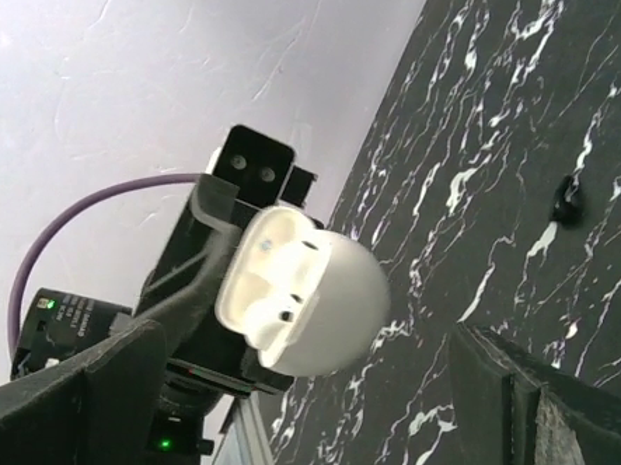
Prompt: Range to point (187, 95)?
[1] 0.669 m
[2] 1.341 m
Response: 1

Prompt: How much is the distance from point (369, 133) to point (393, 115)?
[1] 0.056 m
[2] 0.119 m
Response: 1

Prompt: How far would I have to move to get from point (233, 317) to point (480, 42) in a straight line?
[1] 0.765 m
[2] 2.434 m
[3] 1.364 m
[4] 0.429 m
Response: 4

